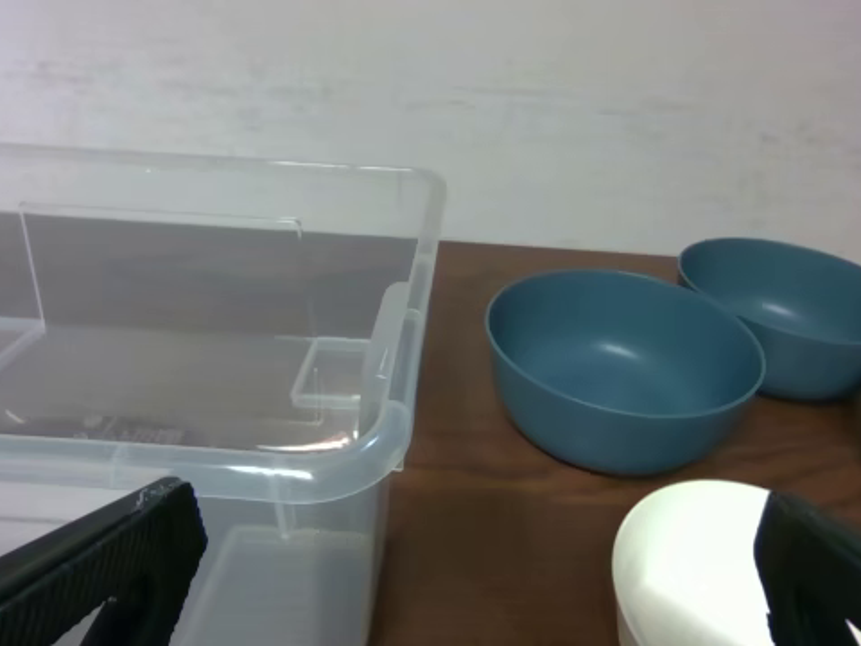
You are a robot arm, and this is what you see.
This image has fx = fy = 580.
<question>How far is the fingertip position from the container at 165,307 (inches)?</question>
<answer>15.5</answer>
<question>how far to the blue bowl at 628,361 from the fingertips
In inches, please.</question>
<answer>13.9</answer>
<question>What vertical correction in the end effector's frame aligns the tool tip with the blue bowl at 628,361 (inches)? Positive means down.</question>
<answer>5.3</answer>
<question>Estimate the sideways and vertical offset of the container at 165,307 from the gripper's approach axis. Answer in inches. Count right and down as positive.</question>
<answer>(-8.7, 3.7)</answer>
